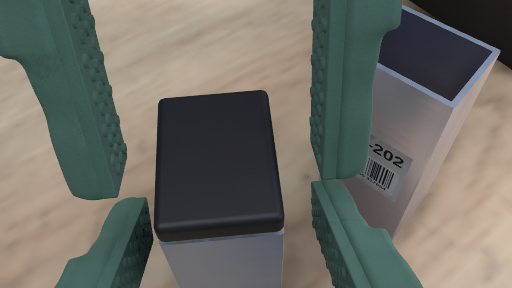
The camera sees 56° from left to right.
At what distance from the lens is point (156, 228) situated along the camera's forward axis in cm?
10.9

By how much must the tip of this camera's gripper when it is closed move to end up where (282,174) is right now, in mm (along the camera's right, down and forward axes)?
(21, -8, 64)

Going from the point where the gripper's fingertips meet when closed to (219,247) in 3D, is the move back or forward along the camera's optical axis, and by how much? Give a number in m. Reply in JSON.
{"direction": "back", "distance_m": 0.048}

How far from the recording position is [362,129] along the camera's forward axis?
107 millimetres

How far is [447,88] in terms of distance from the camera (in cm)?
17.0

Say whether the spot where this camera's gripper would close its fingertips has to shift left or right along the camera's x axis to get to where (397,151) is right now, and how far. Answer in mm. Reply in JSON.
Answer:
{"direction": "right", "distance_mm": 56}

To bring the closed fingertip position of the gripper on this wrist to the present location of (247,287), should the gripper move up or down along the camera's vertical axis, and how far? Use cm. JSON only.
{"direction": "down", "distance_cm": 1.9}

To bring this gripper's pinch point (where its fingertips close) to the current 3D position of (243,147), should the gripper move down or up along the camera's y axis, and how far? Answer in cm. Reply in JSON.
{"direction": "up", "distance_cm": 2.2}

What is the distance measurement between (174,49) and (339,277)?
0.635 ft

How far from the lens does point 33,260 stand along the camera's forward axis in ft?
0.685

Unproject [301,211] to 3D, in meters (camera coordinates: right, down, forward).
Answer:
(0.021, 0.030, 0.219)

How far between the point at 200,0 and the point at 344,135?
0.225 m

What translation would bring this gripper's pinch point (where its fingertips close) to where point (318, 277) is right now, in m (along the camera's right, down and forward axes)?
(0.034, 0.032, 0.035)

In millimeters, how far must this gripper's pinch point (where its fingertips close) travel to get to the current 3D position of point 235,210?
57

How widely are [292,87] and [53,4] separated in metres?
0.185

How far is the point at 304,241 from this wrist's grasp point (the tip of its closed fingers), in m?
0.056

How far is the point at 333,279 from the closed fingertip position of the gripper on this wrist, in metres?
0.048

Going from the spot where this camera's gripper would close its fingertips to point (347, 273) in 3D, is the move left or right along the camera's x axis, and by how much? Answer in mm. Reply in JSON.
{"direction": "right", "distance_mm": 30}

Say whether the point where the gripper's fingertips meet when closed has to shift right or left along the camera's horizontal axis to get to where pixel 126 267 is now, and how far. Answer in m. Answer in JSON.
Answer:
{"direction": "left", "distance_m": 0.025}

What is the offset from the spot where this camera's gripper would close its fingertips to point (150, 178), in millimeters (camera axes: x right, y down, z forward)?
(-42, -6, 65)
